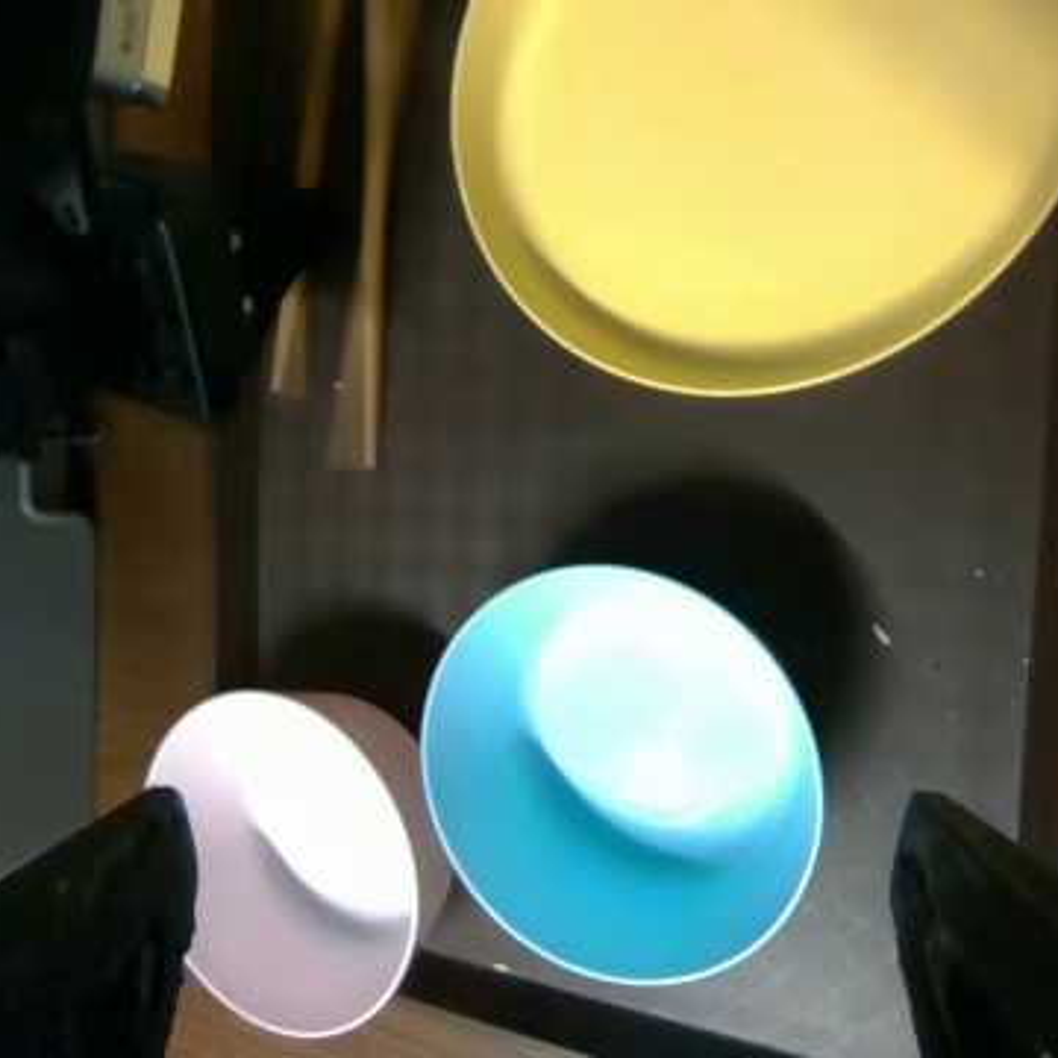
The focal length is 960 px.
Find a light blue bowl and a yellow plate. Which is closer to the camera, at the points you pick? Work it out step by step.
Light blue bowl: pixel (621, 762), depth ≈ 31.4 cm
Yellow plate: pixel (765, 171), depth ≈ 28.4 cm
Comparison: 28.4 < 31.4
Answer: yellow plate
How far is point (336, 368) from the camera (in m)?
0.355
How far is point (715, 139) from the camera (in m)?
0.289
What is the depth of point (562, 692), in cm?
32.1
